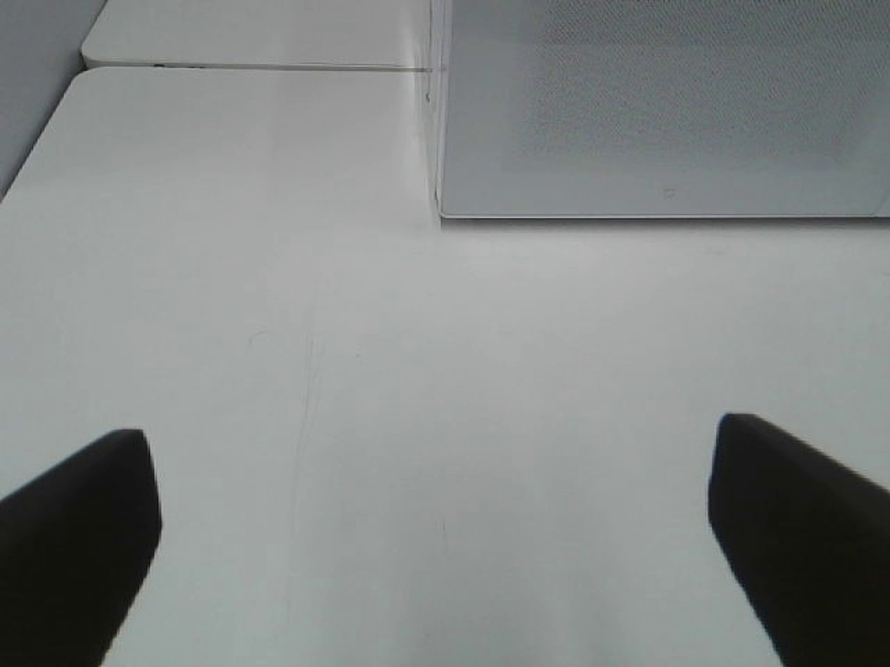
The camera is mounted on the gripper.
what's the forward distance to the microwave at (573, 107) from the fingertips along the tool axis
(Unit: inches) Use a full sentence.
Along where the gripper points, the separation between its tips and the microwave at (573, 107) is 14.4 in.
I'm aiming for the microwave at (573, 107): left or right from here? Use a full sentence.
Measured against the claw, the microwave at (573, 107) lies right.
